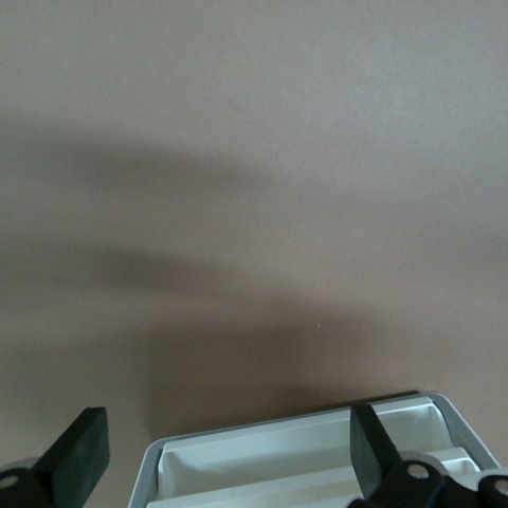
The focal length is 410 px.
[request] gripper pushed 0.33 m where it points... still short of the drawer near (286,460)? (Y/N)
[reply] N
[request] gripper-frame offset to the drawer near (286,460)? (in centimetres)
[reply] 3.7 cm right / 14.2 cm down / 20.0 cm forward
